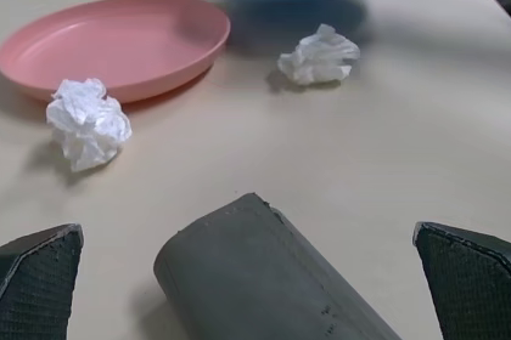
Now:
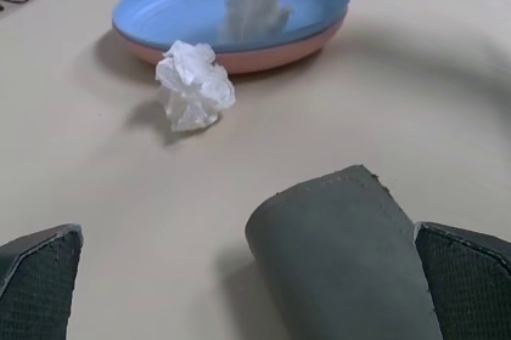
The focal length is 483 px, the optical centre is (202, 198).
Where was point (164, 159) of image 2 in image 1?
[68, 203]
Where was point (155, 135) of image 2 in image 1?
[56, 177]
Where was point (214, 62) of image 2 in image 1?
[105, 96]
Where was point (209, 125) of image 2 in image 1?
[109, 160]
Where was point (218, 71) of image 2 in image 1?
[110, 104]
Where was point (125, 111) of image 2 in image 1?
[23, 153]
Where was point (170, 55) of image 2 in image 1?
[59, 96]
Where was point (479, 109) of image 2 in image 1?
[359, 114]
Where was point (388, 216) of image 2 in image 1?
[283, 242]
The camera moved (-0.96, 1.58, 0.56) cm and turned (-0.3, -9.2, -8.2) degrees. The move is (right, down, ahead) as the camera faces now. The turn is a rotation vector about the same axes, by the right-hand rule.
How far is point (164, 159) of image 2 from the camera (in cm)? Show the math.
Match in image 1: (68, 203)
Lens distortion: small
Corrected for the turn = (68, 203) rotated by (0.3, 9.2, 8.2) degrees = (149, 187)
Disparity in y = 187 - 159 = 28 px
Pixels from centre = 187 - 198 = -11 px
Depth = (focal length * move down - pixels from centre * move ahead) / disparity = (483 * 1.58 - (-11) * 0.56) / 28 = (763.14 - (-6.16)) / 28 = 769.3 / 28 = 27.5 cm
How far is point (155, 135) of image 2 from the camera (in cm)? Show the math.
Match in image 1: (56, 177)
Lens distortion: small
Corrected for the turn = (56, 177) rotated by (0.3, 9.2, 8.2) degrees = (142, 161)
Disparity in y = 161 - 135 = 26 px
Pixels from centre = 161 - 198 = -37 px
Depth = (focal length * move down - pixels from centre * move ahead) / disparity = (483 * 1.58 - (-37) * 0.56) / 26 = (763.14 - (-20.72)) / 26 = 783.86 / 26 = 30.1 cm
